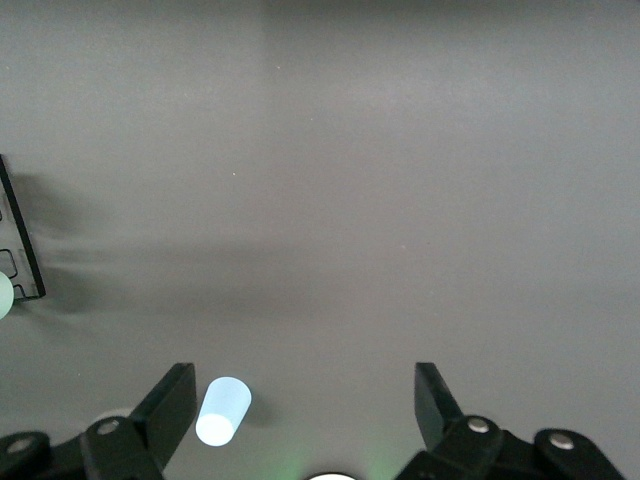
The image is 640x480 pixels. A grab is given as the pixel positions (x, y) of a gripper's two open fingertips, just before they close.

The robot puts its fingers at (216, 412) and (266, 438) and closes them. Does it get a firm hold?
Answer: No

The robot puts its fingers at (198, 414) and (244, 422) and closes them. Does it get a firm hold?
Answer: Yes

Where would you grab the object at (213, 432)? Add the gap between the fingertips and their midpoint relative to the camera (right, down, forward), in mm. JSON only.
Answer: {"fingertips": [[197, 407], [245, 424]], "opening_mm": 79, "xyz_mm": [-156, 270, 594]}

